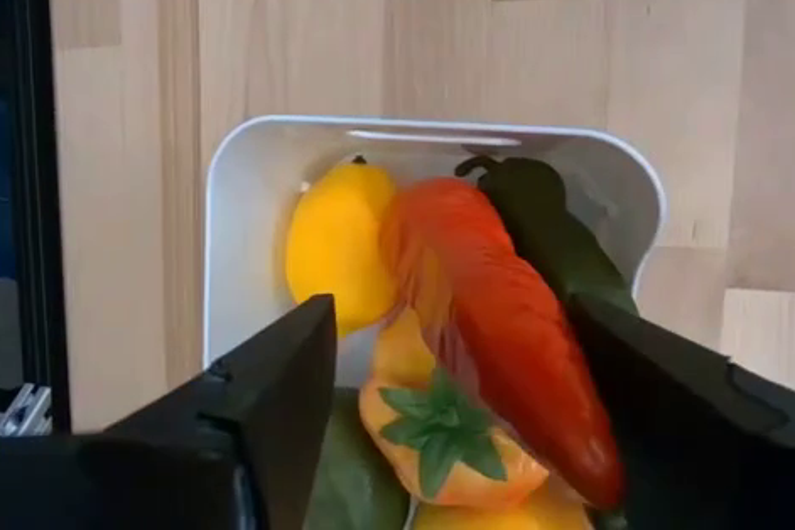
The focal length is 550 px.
the lemon at (335, 265) left or right of hand	Left.
the lemon at (335, 265) forward separation from fingertips along the approach axis	9 centimeters.
